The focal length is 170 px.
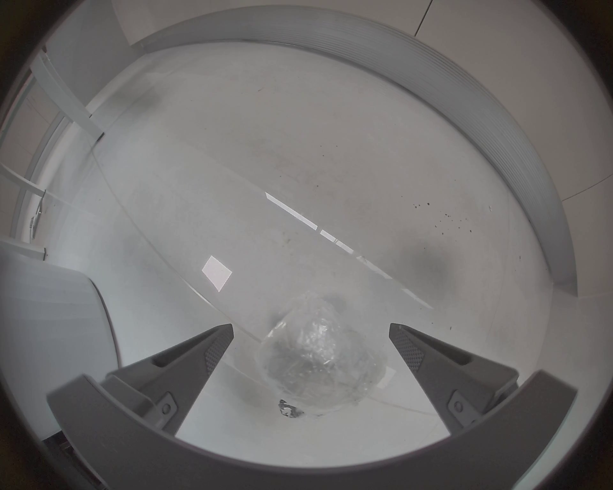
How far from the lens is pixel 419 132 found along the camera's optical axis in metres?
0.181

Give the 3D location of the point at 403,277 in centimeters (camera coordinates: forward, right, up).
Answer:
(14.0, 9.1, -2.9)

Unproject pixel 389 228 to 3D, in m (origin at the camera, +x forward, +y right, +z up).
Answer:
(0.147, 0.078, 0.016)

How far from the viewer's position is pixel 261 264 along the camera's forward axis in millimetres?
134

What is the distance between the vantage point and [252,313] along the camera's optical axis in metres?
0.126

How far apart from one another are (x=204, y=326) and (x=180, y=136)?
223mm

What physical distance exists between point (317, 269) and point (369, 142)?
15.6 cm

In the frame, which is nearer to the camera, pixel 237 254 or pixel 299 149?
pixel 237 254

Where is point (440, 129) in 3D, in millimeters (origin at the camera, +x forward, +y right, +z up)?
(192, 224, 194)

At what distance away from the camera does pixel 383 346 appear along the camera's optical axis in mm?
129

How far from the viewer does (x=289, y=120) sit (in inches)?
6.45

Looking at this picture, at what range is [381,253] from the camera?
0.143 meters

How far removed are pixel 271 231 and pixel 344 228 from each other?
0.064 m

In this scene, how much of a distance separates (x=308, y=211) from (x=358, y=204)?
0.048 metres

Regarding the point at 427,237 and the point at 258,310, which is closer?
the point at 258,310

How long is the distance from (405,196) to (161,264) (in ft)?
0.843

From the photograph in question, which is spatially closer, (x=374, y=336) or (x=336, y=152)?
(x=374, y=336)

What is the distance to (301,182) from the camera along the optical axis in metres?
0.149

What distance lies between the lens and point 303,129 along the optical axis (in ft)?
0.532

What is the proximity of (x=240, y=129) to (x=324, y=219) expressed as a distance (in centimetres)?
14.3

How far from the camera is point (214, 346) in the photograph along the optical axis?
69mm
